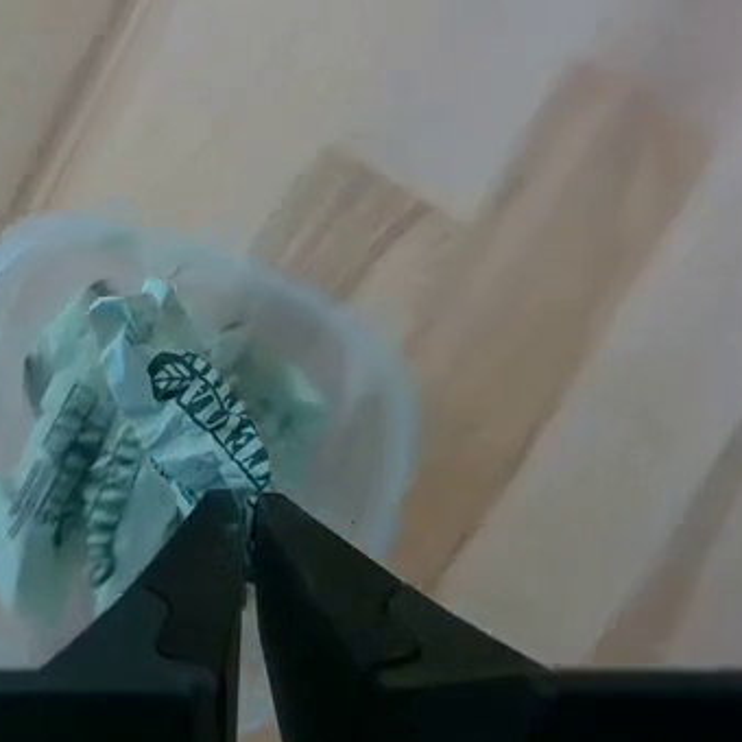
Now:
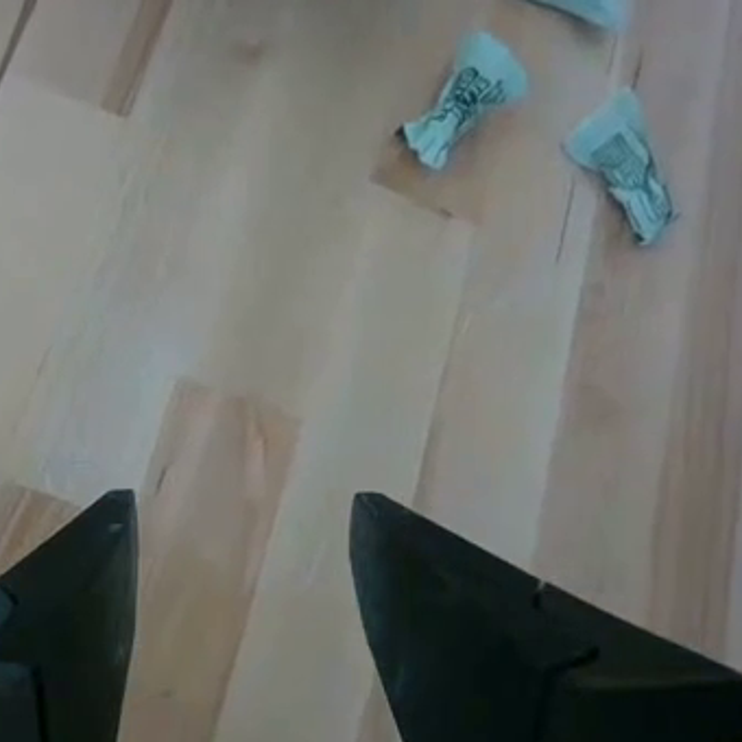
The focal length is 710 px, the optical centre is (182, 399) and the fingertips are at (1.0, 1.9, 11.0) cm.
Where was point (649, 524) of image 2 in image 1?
out of view
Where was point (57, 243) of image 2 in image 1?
out of view
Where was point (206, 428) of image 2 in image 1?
[588, 134]
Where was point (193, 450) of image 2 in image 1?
[564, 161]
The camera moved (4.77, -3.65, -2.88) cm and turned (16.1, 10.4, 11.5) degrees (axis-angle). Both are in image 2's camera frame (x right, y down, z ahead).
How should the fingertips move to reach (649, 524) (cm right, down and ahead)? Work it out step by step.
Match in image 1: out of view, so can't triangulate
Depth ≈ 24.7 cm
Right of the camera ≈ 16.5 cm
Down from the camera ≈ 4.4 cm
From the fingertips = (right, down, depth) − fingertips = (16.5, 4.4, 24.7) − (1.0, 1.9, 11.0) = (15.5, 2.5, 13.7) cm
Would closing now pinch that exact spot? no
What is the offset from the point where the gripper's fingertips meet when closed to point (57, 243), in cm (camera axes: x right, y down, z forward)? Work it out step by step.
Match in image 1: out of view, so can't triangulate
Depth ≈ 22.7 cm
Right of the camera = (x − centre x) × depth ÷ focal length = (57 − 182) × 22.7 ÷ 710 = -4.0 cm
Down from the camera = (y − centre y) × depth ÷ focal length = (243 − 399) × 22.7 ÷ 710 = -5.0 cm
From the fingertips = (right, down, depth) − fingertips = (-4.0, -5.0, 22.7) − (1.0, 1.9, 11.0) = (-5.0, -6.9, 11.7) cm
Would closing now pinch that exact spot? no
